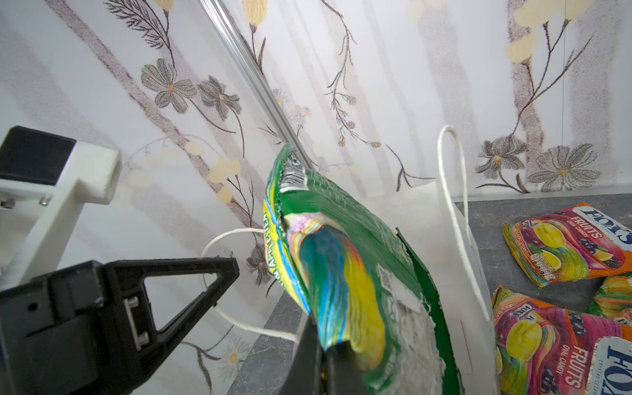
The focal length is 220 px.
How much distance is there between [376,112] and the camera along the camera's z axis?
543mm

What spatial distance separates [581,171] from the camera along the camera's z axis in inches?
17.00

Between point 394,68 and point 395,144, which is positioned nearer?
point 394,68

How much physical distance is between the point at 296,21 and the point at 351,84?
0.577ft

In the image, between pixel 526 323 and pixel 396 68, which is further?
pixel 396 68

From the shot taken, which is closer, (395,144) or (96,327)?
(96,327)

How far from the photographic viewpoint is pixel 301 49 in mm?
530

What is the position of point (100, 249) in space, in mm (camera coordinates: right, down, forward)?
(-367, 90, 370)

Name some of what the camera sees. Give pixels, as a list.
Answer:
- green snack packet (342, 245)

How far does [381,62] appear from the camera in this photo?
0.474 meters

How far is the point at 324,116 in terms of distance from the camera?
0.612 metres

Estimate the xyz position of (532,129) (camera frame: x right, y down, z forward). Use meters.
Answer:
(0.409, -0.113, 0.430)

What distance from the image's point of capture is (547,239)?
35.1cm

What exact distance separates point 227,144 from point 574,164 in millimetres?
739

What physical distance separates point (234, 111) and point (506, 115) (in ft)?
1.991

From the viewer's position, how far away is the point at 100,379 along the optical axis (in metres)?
0.097

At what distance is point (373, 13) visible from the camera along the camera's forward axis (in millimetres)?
430

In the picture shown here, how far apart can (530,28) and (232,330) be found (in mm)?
773
